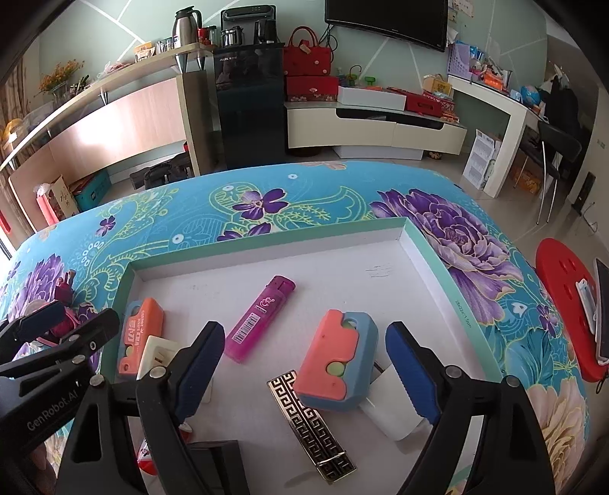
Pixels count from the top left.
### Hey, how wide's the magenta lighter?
Around 20mm across.

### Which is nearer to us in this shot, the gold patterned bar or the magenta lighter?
The gold patterned bar is closer to the camera.

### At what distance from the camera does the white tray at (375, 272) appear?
It's 212mm away.

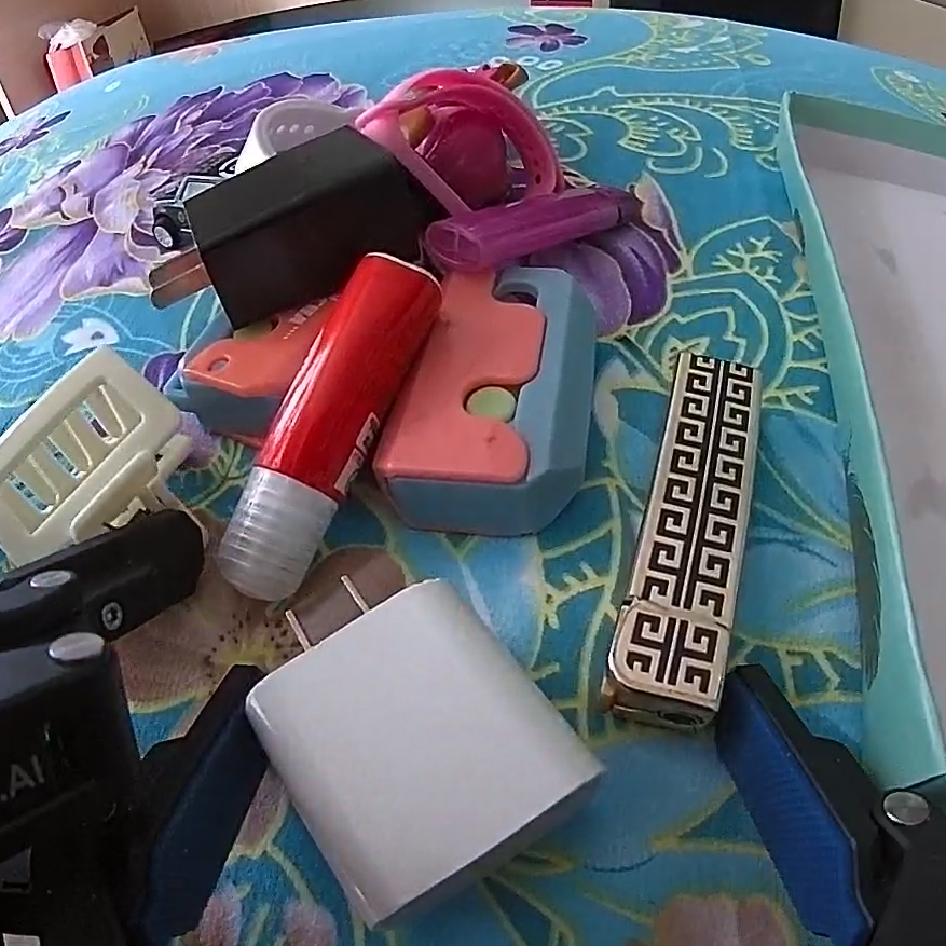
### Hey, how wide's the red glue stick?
Around 21mm across.

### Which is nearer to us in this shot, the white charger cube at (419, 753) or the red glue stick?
The white charger cube is closer to the camera.

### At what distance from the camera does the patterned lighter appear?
It's 107mm away.

